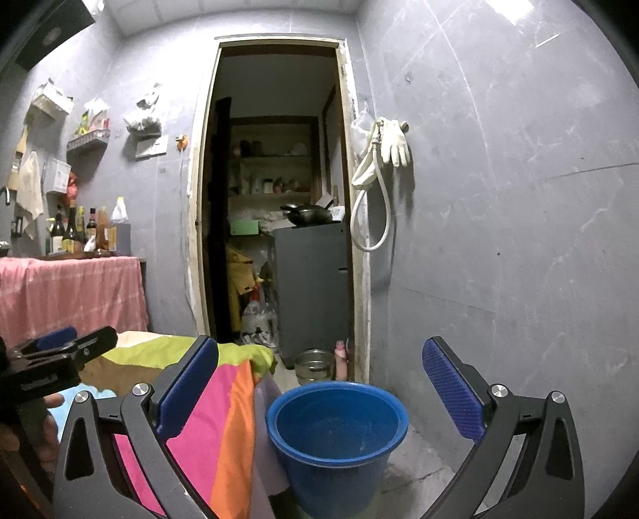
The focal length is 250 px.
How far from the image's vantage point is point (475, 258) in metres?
0.534

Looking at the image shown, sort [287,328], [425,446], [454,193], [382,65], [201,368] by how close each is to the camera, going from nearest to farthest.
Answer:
1. [201,368]
2. [454,193]
3. [425,446]
4. [382,65]
5. [287,328]

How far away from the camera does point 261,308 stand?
184.8 cm

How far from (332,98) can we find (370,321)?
1.824 metres

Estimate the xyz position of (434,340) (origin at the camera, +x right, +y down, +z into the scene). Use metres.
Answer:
(0.055, 0.035, 0.102)

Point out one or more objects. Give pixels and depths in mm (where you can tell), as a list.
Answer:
- open doorway (276, 192): 2194 mm
- round blue plastic bucket (338, 443): 512 mm
- pink checked cloth (68, 292)

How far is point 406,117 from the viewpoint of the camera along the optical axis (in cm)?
75.7

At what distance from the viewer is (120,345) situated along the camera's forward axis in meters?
0.454

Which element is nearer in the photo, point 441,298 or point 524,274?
point 524,274

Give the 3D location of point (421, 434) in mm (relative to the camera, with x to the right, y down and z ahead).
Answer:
(407, 655, 729)

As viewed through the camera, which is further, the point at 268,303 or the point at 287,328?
the point at 268,303

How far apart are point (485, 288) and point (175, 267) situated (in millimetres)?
1072

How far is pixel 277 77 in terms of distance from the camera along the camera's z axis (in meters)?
1.477

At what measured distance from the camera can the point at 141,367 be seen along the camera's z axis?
0.390 metres

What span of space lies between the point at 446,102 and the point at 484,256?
460mm

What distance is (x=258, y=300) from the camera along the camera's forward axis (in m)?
1.866

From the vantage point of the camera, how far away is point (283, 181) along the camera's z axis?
220.3 cm

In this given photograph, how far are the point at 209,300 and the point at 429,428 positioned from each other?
3.460ft
